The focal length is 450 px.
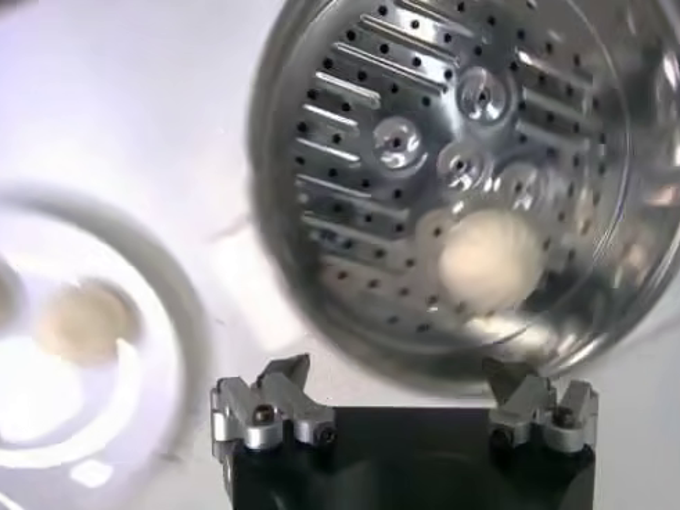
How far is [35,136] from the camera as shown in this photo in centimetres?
44.5

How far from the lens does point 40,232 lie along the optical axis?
1.489 feet

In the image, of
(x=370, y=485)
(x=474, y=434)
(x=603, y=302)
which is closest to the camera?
(x=370, y=485)

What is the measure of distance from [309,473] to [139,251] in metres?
0.392

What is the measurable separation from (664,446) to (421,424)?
368mm

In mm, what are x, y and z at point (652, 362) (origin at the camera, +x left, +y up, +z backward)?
(-348, -119, -473)

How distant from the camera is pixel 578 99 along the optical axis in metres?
0.342

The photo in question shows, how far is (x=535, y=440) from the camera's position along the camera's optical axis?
14.3 centimetres

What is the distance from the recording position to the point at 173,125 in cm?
45.5

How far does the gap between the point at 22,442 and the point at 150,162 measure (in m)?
0.308

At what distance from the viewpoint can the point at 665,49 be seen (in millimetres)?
294

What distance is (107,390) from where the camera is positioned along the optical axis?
0.479 m

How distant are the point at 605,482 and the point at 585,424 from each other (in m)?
0.333

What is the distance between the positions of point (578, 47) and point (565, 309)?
0.203 meters

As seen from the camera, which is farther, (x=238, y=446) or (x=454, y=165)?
(x=454, y=165)

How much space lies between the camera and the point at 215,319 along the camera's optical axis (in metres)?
0.482

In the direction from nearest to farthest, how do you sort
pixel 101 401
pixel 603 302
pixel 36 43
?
pixel 603 302, pixel 36 43, pixel 101 401

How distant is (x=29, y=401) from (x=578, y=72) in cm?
58.7

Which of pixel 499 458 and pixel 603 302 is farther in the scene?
pixel 603 302

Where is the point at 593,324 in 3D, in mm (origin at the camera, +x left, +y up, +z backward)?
(-172, -47, -293)

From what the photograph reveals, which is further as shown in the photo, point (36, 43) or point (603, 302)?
point (36, 43)

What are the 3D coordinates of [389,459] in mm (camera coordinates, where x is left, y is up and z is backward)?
(-15, -62, -136)

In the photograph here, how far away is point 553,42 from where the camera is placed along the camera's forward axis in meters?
0.335
